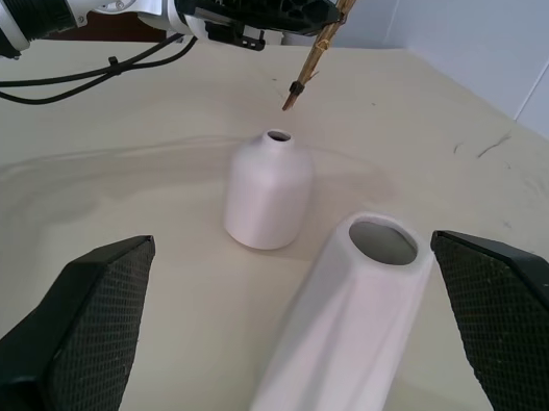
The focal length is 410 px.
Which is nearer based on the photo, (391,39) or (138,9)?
(138,9)

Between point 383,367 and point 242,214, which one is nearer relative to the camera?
point 383,367

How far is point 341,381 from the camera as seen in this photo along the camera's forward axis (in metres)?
0.194

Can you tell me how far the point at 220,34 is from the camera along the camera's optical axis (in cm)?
30.2

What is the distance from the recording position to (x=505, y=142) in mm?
625

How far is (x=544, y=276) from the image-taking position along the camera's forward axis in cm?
7.3

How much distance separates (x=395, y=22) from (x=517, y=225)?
599 mm

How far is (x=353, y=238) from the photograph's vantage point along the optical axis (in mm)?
194

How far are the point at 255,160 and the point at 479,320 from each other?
9.58 inches

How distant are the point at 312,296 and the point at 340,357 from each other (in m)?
0.031

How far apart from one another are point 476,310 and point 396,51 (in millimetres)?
876

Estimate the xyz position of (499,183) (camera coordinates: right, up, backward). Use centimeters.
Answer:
(27.9, 2.7, -51.4)

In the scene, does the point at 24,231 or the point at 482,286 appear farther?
the point at 24,231

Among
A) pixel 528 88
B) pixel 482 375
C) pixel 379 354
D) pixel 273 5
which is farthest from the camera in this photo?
pixel 528 88

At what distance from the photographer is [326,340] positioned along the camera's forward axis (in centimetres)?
18.7

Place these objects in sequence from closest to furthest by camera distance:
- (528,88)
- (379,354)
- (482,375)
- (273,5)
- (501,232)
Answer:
(482,375)
(379,354)
(273,5)
(501,232)
(528,88)

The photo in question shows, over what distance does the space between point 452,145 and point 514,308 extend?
0.562 m

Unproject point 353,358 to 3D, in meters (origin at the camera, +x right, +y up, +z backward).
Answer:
(0.036, -0.070, -0.188)

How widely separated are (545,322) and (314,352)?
0.458 feet

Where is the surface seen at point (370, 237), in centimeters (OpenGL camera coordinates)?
(4.5, -1.5, -19.5)

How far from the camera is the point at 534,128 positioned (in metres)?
0.652

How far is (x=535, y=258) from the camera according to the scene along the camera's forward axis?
0.254 feet

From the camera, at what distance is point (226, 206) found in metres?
0.338
